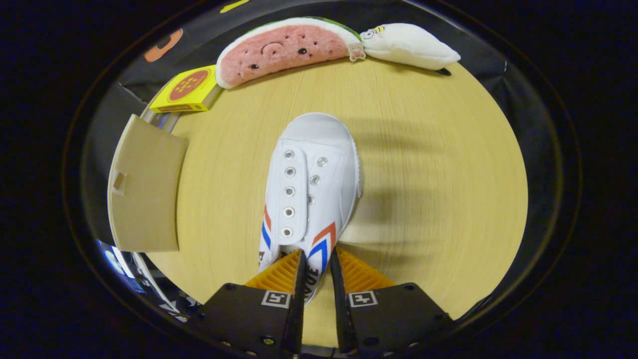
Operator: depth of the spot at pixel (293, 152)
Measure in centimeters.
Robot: roughly 13.6 cm
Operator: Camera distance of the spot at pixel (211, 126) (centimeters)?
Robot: roughly 23.8 cm
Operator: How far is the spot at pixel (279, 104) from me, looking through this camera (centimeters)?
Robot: roughly 21.2 cm
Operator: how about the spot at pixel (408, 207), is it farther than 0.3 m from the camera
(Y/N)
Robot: N
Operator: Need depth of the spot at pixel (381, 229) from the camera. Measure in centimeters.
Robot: roughly 13.9 cm
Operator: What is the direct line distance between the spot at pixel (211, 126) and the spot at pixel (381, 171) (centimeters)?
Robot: roughly 31.3 cm
